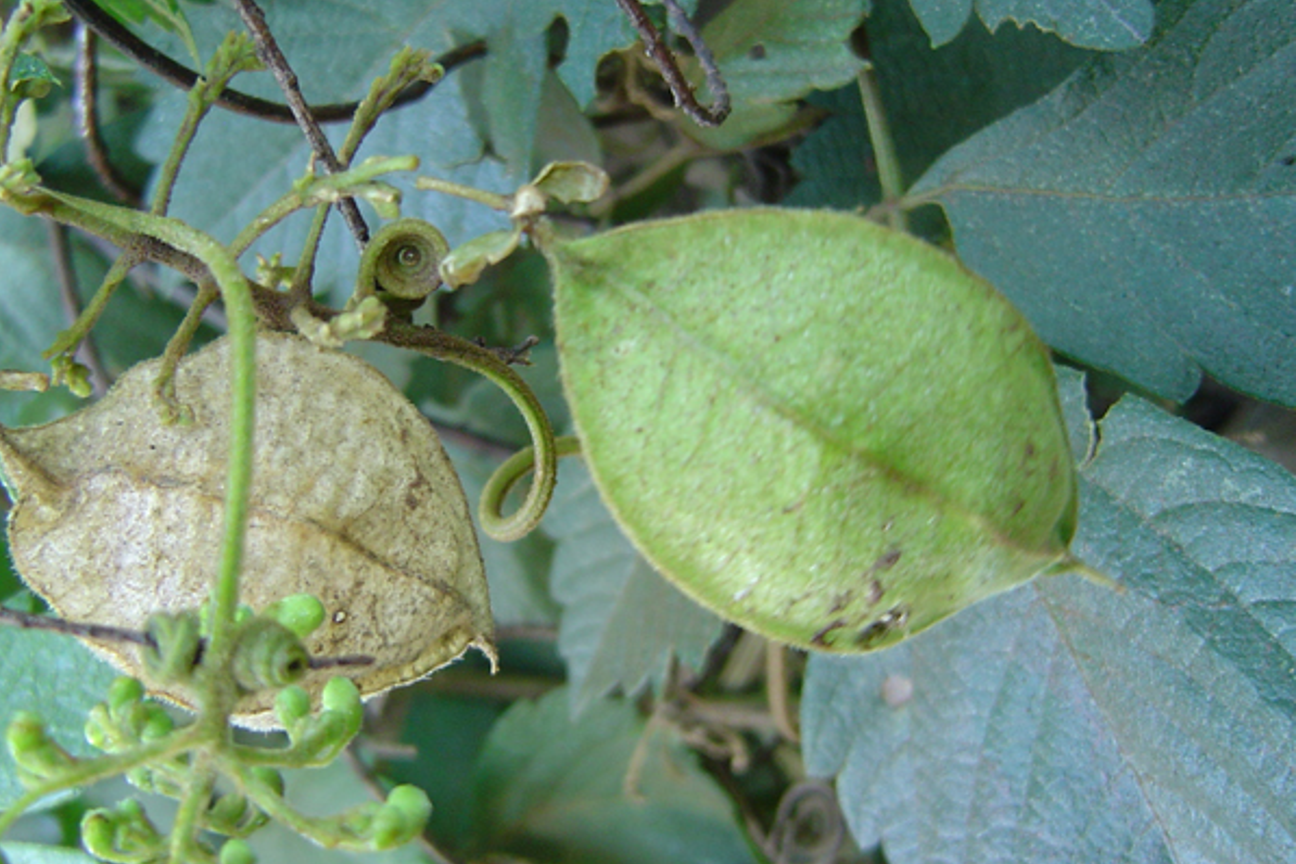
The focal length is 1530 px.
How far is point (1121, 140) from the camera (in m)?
0.134
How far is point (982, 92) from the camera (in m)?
0.155
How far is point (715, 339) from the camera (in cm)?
9.2
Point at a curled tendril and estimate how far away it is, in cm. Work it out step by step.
Pixel: (515, 476)
Endpoints: (478, 517), (576, 437)
Size in the image = sqrt((576 - 478)^2 + (517 - 437)^2) = 127 px
Real size: about 1.0 cm
Depth = focal length * real size / size in the image = 1530 * 1.0 / 127 = 12.0 cm
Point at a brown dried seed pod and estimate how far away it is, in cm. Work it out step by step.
Pixel: (302, 517)
Endpoints: (3, 465), (480, 556)
Size in the image = sqrt((480 - 3)^2 + (556 - 465)^2) = 486 px
Real size: about 3.4 cm
Depth = focal length * real size / size in the image = 1530 * 3.4 / 486 = 10.7 cm
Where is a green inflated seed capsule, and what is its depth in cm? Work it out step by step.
Pixel: (810, 422)
Endpoints: (537, 235), (1066, 552)
Size in the image = sqrt((1066 - 537)^2 + (552 - 235)^2) = 617 px
Real size: about 3.8 cm
Depth = focal length * real size / size in the image = 1530 * 3.8 / 617 = 9.4 cm
